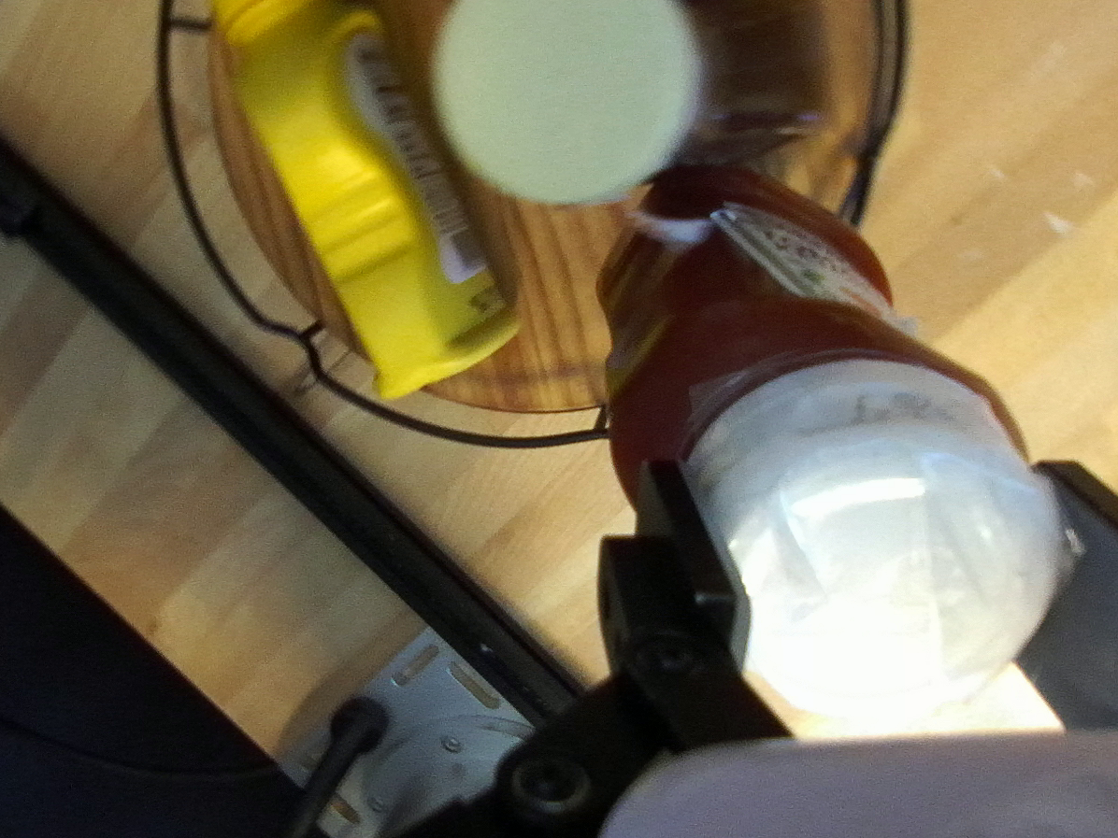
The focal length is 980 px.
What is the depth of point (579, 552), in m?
0.410
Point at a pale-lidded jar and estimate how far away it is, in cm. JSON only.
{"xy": [567, 71], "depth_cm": 13.8}
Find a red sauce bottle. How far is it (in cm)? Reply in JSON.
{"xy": [766, 305], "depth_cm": 16.5}
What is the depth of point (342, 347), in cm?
40.0
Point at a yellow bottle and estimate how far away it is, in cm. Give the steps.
Location: (366, 176)
Opposite edges: (278, 179), (408, 120)
Span in the image = √((408 − 278)² + (179 − 120)²) = 143 px
Real span ≈ 4.3 cm
Depth = focal length × real span ÷ span in the image = 980 × 4.3 ÷ 143 = 29.5 cm
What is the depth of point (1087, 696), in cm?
13.5
